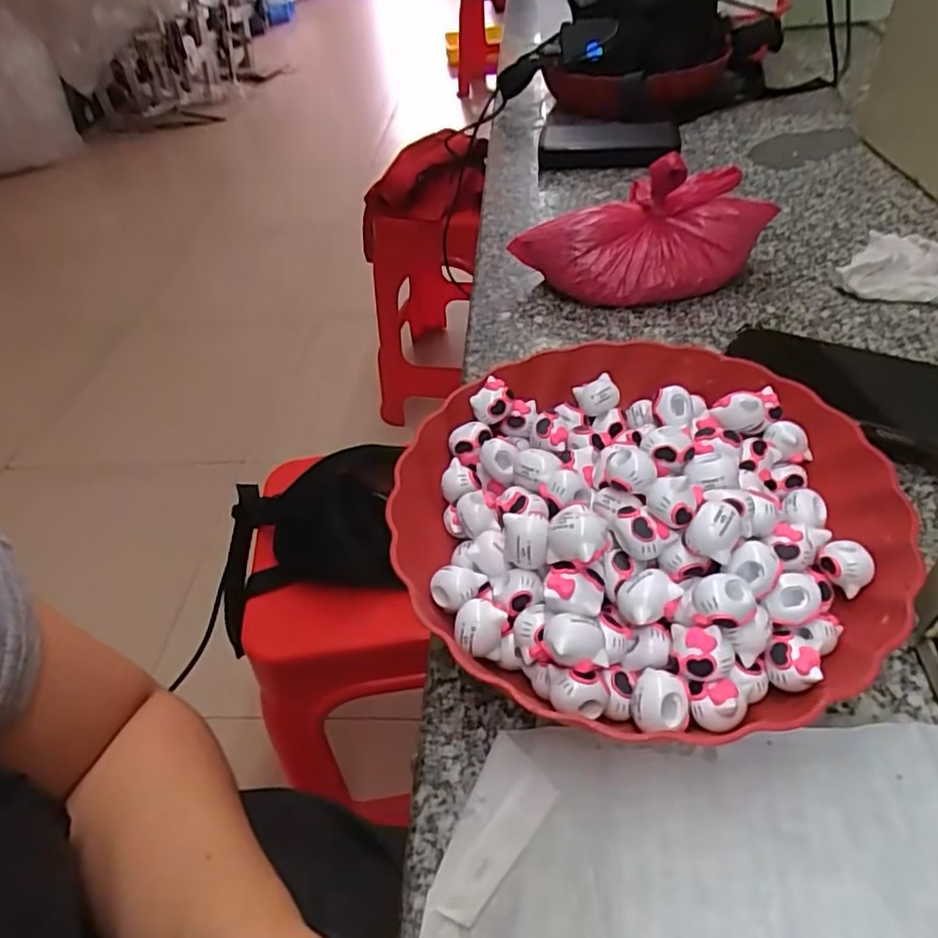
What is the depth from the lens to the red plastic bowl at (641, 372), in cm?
32.4
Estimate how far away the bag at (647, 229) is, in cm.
51.0
